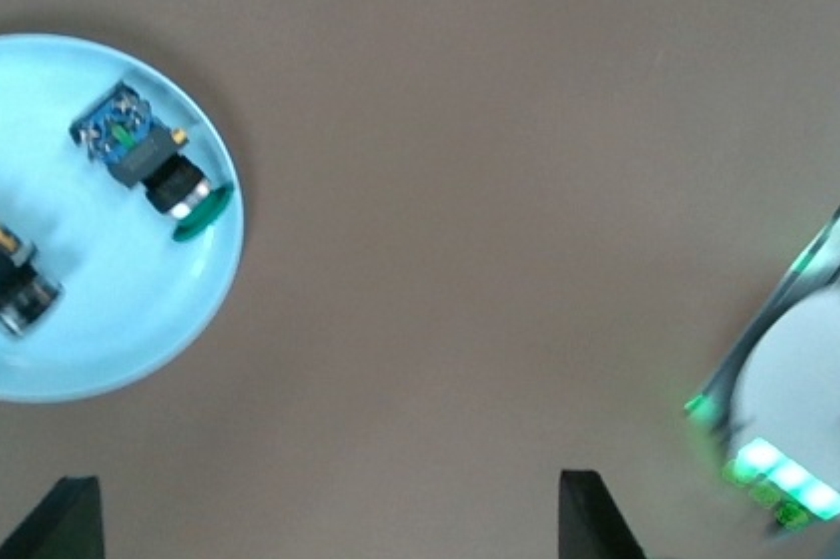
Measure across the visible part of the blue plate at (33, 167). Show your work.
True span ≈ 18.6 cm
Edge pixels: (33, 34), (33, 402)
Span in the image = 402 - 34 = 368 px
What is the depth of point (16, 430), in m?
0.415
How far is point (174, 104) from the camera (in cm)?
38.1
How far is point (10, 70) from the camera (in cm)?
35.7
